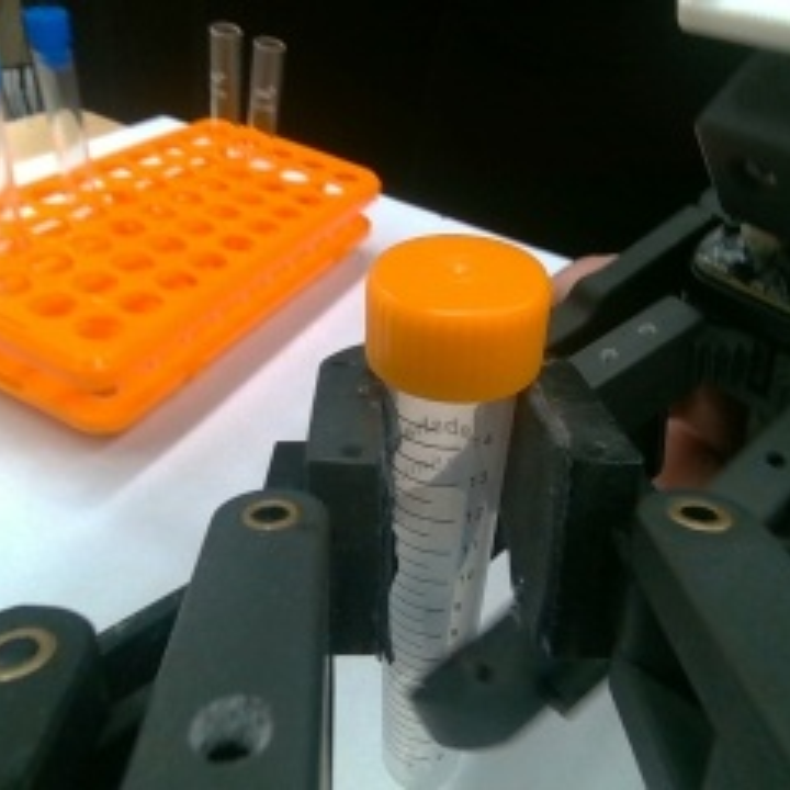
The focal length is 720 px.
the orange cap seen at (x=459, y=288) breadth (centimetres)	2.2
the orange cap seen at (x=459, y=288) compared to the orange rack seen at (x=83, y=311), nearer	orange cap
